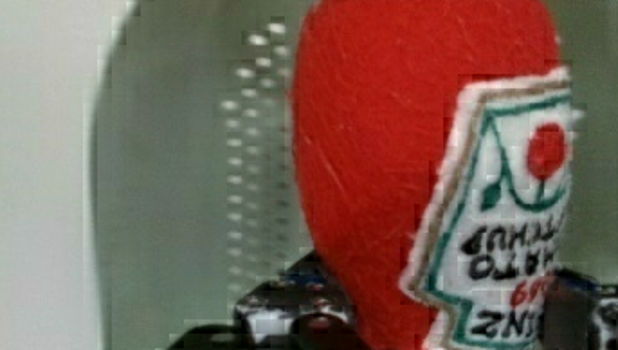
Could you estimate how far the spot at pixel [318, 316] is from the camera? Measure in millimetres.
113 millimetres
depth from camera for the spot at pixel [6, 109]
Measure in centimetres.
19.8 centimetres
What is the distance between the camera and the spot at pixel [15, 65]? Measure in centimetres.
19.9 centimetres
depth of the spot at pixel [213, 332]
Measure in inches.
4.2 inches
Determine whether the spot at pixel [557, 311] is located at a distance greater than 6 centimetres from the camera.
yes
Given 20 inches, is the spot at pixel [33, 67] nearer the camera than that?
yes
